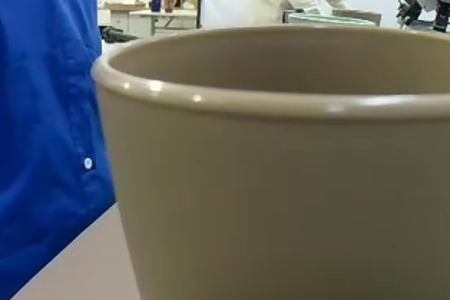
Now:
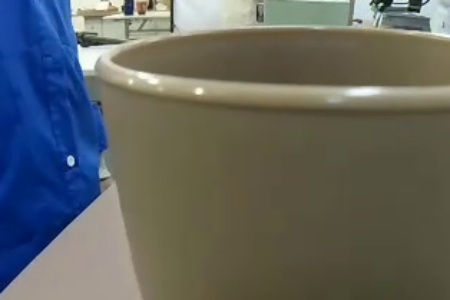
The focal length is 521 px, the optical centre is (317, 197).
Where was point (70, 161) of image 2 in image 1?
[88, 163]
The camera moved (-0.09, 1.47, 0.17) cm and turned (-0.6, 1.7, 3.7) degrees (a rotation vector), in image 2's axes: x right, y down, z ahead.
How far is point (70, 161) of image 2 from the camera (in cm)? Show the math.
Match in image 1: (88, 163)
Lens distortion: too large to triangulate
Depth ≈ 57.8 cm
